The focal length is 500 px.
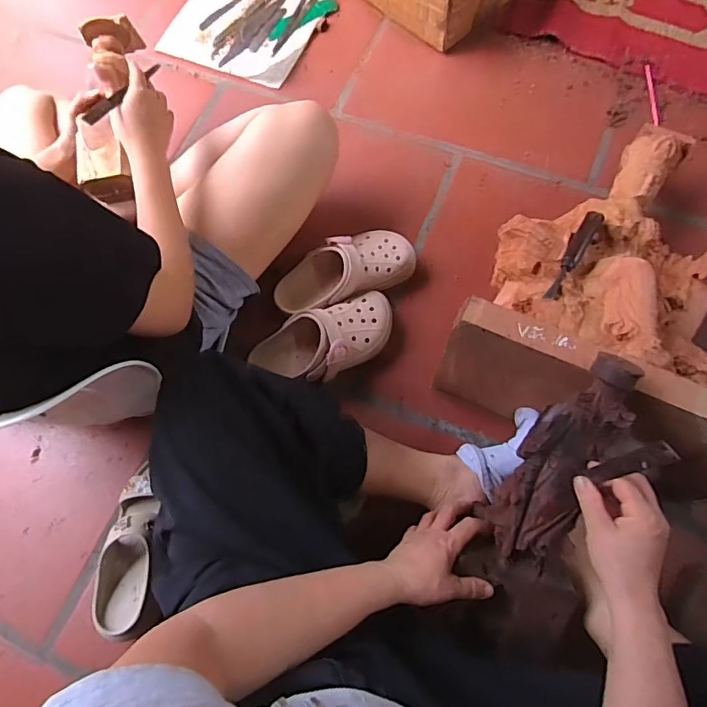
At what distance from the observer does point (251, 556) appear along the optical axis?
0.50m

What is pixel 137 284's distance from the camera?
0.53 m

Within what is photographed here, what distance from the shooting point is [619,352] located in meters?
0.58

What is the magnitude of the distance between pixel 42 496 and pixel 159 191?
50.6 cm

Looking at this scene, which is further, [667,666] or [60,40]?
[60,40]

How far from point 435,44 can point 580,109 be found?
32.6 cm

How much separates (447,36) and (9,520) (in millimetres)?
1176

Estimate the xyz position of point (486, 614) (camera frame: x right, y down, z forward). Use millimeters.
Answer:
(156, 305, 582)

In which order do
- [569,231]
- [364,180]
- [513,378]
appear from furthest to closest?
[364,180], [569,231], [513,378]

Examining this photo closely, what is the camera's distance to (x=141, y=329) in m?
0.57

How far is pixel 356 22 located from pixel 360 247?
2.018 ft

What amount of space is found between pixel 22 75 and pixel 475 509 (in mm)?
1310

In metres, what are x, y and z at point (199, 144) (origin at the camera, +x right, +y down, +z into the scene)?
(-0.245, -0.332, 0.789)

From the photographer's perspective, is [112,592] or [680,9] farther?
[680,9]

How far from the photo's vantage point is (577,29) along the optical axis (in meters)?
1.05

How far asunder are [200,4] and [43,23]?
38.3 cm

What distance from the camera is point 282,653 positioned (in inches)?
16.04

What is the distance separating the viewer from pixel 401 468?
0.69m

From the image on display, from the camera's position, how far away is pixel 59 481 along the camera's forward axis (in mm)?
789

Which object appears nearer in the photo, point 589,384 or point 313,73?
point 589,384

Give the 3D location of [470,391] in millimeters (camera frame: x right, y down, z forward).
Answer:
(177, 57, 752)

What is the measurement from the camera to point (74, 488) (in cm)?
78.8

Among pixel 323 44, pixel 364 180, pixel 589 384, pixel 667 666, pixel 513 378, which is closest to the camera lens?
pixel 667 666
